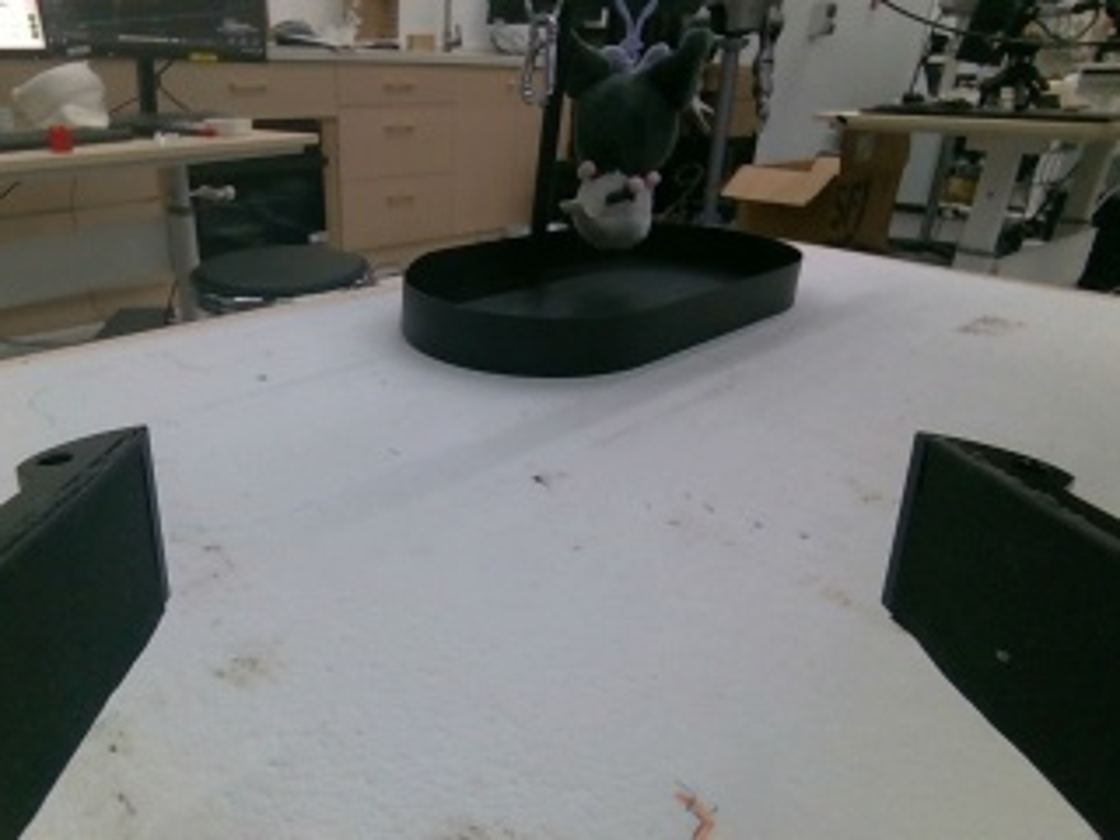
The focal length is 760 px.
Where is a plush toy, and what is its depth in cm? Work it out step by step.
Pixel: (631, 96)
Edge pixels: (634, 244), (638, 62)
Apparent size = √((638 − 634)² + (244 − 62)²) = 182 px
True size ≈ 10.8 cm
Depth = focal length × true size ÷ apparent size = 760 × 10.8 ÷ 182 = 45.1 cm
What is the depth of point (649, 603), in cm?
21.2
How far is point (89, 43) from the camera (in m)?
1.643
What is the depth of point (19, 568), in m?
0.064
